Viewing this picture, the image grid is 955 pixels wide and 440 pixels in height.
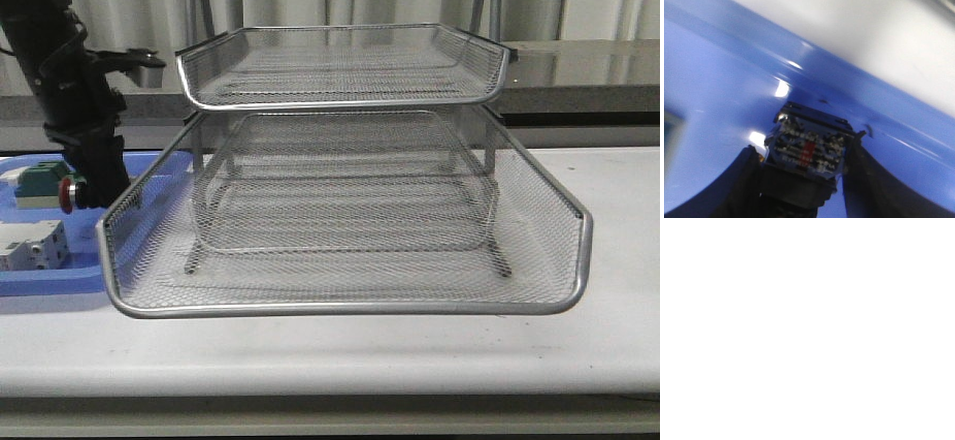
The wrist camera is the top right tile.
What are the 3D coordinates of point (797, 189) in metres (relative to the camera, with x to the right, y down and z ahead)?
(-0.005, 0.034, 0.109)

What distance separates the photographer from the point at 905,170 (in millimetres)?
168

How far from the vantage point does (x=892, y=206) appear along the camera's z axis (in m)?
0.07

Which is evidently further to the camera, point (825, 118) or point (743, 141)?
point (743, 141)

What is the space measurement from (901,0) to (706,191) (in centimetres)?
14.1

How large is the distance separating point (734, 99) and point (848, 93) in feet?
0.23

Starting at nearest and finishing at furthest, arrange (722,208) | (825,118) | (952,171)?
1. (722,208)
2. (825,118)
3. (952,171)

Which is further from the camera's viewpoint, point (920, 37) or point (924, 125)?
point (920, 37)

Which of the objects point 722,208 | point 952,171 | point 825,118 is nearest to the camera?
point 722,208

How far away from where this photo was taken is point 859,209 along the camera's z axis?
0.10 meters

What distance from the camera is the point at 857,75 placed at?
0.13 metres

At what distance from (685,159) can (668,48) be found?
70 millimetres

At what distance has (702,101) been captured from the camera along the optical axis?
0.16 metres

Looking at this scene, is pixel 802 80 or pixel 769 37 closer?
pixel 769 37

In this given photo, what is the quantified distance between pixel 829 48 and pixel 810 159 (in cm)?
7.3

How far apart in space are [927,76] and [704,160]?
148 mm

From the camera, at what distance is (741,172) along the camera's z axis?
94mm

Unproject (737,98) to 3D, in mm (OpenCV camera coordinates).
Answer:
(-44, -7, 159)

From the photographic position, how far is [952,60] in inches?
6.23

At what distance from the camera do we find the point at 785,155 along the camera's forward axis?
111mm

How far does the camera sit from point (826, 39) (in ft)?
0.51

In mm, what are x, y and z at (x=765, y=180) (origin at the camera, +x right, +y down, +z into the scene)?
(-19, 30, 111)
